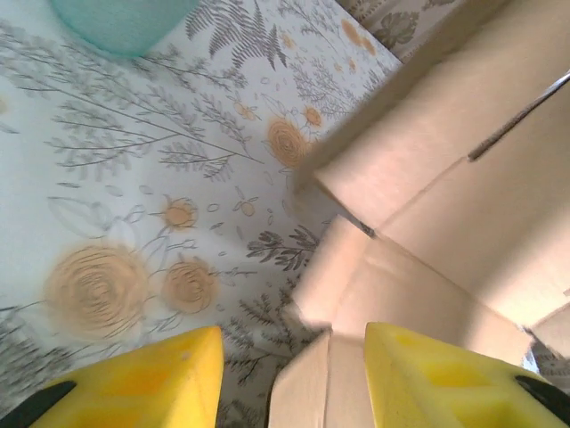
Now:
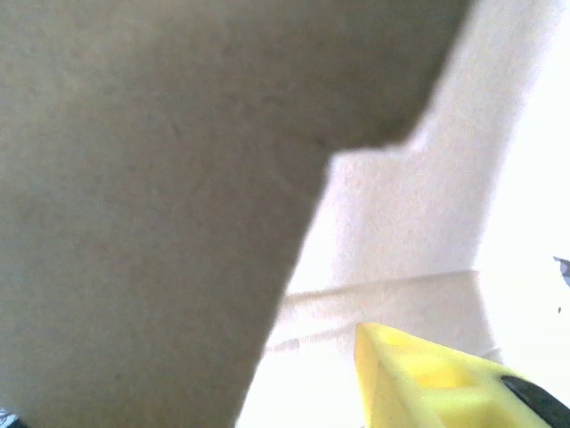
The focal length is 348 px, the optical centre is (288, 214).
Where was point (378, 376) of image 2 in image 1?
on the gripper
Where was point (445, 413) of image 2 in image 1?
on the gripper
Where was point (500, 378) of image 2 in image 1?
on the gripper
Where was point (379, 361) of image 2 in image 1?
on the gripper
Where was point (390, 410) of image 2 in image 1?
on the gripper
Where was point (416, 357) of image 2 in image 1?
on the gripper
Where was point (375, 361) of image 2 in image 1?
on the gripper
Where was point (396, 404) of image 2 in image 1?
on the gripper
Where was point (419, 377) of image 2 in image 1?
on the gripper
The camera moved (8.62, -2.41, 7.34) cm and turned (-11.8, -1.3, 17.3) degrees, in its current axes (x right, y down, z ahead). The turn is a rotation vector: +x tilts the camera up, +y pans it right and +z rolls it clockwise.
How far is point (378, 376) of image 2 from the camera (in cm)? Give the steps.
In image 1: it moves with the camera, so can't triangulate
Estimated depth ≈ 6.7 cm
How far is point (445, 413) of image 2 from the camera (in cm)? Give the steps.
In image 1: it moves with the camera, so can't triangulate
Estimated depth ≈ 5.9 cm
